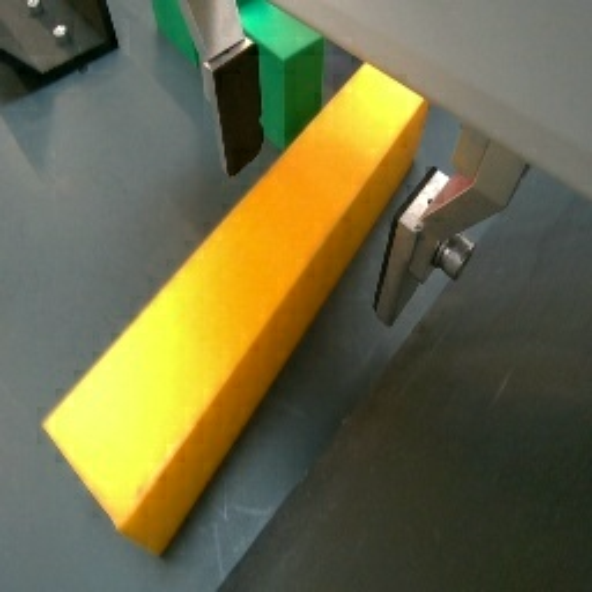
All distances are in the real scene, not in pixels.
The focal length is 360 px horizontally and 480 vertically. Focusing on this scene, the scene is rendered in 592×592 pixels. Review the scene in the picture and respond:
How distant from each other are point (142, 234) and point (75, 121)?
0.099m

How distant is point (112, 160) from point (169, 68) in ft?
0.266

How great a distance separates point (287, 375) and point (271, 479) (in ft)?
0.108

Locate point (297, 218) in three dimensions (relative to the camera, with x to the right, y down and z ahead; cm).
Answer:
(0.3, -2.3, 14.5)

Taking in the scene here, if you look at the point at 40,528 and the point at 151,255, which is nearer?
the point at 40,528

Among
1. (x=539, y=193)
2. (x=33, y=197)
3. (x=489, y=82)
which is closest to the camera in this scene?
(x=489, y=82)

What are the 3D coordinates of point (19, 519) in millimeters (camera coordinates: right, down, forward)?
(-98, 61, 130)

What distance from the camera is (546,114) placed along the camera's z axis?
0.060 meters

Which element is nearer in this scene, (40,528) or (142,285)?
(40,528)

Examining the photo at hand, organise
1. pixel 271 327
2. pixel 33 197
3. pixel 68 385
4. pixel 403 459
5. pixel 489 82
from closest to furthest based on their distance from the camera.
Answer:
pixel 489 82, pixel 403 459, pixel 271 327, pixel 68 385, pixel 33 197

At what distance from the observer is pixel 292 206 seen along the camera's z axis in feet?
0.484

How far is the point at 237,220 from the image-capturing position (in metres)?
0.144

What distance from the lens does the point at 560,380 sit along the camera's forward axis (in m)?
0.091

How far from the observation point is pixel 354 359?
0.519 feet

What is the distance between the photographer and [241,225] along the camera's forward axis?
0.143 m

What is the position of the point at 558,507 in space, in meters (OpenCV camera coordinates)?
(0.054, 0.032, 0.071)

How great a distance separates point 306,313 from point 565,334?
8.8 cm

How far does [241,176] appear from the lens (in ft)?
0.689

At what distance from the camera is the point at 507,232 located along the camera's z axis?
0.166 meters

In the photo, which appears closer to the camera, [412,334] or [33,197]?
[412,334]

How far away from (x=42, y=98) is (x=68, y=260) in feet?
0.405

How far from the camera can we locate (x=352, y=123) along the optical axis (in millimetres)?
172

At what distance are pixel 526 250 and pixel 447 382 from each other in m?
0.062
